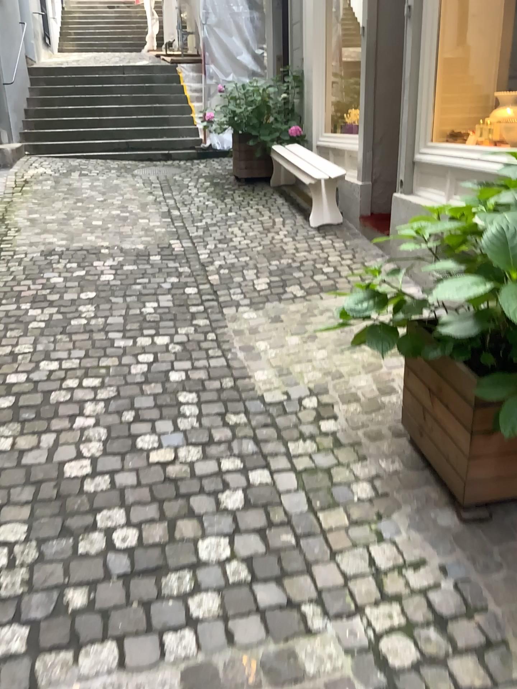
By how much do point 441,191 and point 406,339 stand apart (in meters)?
1.84

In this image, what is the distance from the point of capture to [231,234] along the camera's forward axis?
16.3 feet

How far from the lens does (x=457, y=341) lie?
1.78m

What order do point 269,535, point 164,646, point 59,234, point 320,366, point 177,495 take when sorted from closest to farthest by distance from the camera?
point 164,646, point 269,535, point 177,495, point 320,366, point 59,234

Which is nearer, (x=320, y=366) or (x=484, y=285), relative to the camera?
(x=484, y=285)

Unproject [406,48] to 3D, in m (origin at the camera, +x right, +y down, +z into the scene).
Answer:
(0.97, -1.87, 3.73)

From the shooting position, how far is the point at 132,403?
104 inches

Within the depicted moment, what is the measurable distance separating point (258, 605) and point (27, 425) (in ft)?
4.30

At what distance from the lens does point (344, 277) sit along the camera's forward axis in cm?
401

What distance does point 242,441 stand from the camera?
2.42 m

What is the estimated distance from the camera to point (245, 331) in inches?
132

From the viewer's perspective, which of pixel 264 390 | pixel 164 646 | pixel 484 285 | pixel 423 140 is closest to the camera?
pixel 484 285

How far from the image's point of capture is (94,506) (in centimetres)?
203

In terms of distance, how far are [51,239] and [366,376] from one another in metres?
3.02

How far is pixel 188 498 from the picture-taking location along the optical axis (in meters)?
2.10

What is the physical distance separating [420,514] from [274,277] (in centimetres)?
234

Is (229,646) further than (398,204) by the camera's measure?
No

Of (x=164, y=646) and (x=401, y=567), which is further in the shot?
(x=401, y=567)

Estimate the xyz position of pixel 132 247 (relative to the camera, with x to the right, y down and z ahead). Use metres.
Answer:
(-0.99, -0.71, 4.55)

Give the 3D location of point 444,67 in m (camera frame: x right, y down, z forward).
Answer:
(1.19, -1.72, 3.68)

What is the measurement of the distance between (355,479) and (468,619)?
2.12 ft

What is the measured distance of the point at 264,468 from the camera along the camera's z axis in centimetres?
226

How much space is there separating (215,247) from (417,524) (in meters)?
3.14
